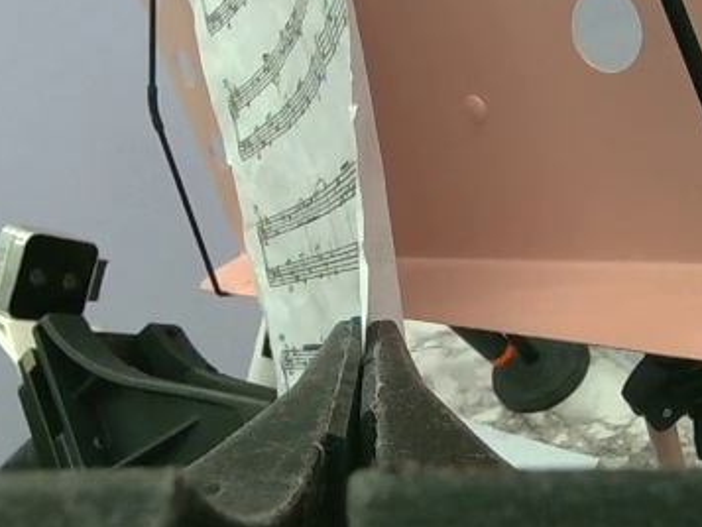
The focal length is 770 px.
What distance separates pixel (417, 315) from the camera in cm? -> Its depth is about 23.4 centimeters.
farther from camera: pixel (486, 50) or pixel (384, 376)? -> Pixel (486, 50) lies farther out.
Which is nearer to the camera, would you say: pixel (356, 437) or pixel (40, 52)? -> Pixel (356, 437) is closer.
